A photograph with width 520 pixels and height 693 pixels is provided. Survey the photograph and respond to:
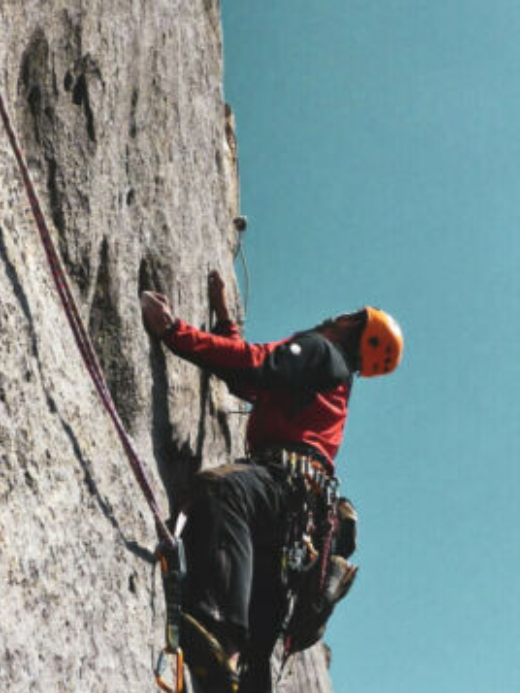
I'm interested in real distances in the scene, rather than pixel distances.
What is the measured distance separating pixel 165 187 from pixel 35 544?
3.43 m

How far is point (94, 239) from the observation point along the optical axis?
5727 millimetres

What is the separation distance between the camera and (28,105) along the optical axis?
521 cm

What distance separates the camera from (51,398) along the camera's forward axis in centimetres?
467

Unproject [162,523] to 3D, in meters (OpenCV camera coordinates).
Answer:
(-0.52, 0.95, 5.65)

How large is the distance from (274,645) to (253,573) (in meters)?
0.51

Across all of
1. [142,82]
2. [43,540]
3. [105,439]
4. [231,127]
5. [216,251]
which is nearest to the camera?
[43,540]

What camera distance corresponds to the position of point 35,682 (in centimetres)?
396

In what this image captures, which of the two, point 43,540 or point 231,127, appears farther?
point 231,127

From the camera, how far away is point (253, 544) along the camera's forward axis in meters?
5.84

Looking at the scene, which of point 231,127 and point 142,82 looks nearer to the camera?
point 142,82

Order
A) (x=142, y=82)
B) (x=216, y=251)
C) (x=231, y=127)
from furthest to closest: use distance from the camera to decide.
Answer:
(x=231, y=127) → (x=216, y=251) → (x=142, y=82)

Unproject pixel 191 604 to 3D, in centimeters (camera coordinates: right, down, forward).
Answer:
(-35, 135, 548)

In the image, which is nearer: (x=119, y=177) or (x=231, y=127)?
(x=119, y=177)

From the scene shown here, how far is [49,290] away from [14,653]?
1.80 metres

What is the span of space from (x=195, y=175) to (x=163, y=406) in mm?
2091

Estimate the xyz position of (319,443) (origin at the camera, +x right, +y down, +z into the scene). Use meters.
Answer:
(0.37, 0.60, 6.40)

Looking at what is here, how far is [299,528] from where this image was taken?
6.02 m

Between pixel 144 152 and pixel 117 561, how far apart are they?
2.82 m

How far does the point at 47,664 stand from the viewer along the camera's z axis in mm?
4087

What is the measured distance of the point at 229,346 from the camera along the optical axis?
6.20m

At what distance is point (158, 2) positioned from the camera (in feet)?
23.0

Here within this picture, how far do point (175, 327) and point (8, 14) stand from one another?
6.67ft
